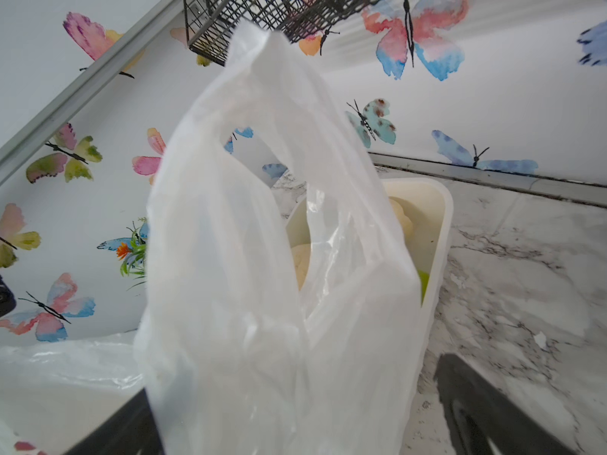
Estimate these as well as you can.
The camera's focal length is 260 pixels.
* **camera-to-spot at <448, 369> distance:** 9 cm
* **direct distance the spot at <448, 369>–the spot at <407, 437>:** 21 cm
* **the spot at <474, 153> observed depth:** 36 cm
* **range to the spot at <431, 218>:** 33 cm
